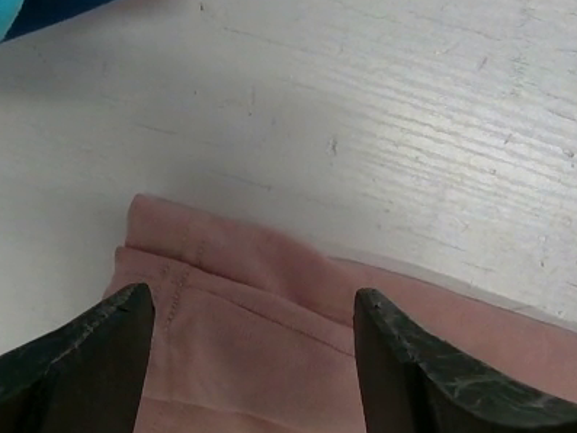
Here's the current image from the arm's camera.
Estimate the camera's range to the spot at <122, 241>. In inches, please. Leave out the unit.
8.2
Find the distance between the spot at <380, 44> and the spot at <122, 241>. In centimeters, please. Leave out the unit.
11.4
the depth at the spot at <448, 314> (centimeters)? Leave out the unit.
19.8
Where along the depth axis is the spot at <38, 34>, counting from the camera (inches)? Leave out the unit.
7.9
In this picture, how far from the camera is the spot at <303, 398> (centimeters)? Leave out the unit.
18.1
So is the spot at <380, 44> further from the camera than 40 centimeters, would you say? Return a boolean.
False
